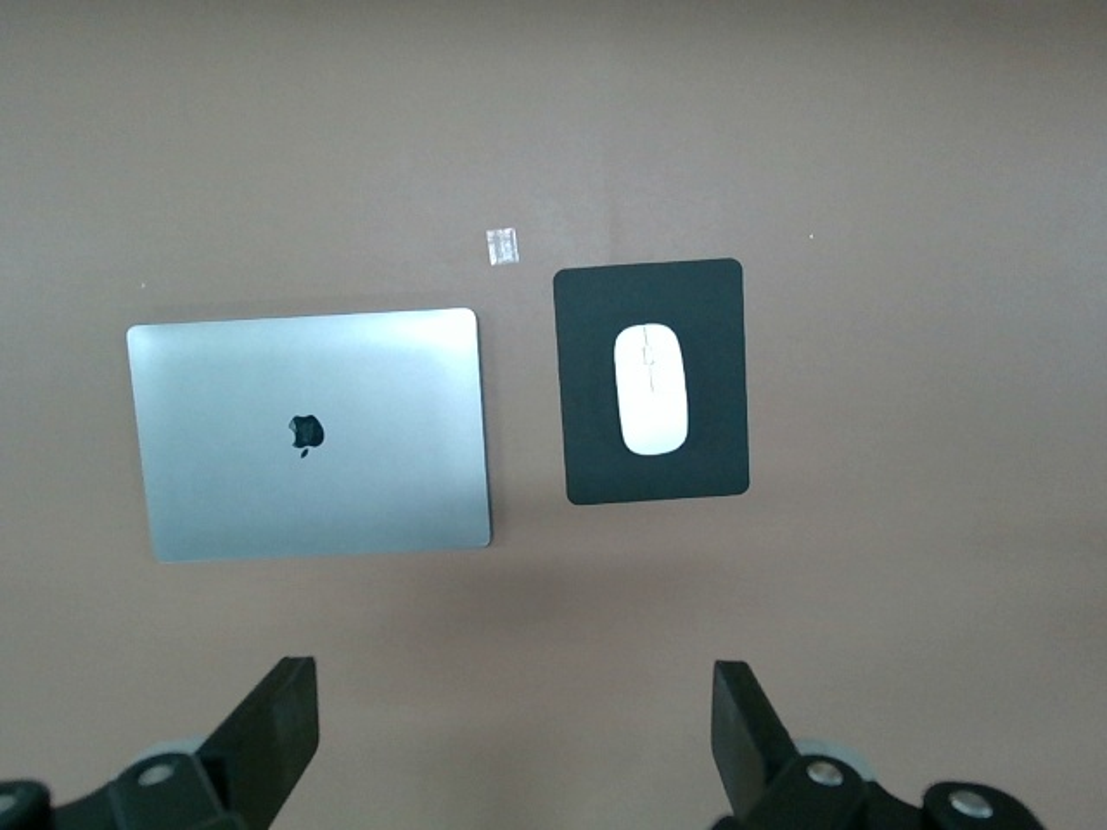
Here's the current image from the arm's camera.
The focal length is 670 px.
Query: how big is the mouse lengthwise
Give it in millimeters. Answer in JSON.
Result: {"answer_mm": 113}
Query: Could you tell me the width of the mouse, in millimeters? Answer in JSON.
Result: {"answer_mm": 59}
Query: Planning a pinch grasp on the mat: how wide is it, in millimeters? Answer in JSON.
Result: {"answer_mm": 161}
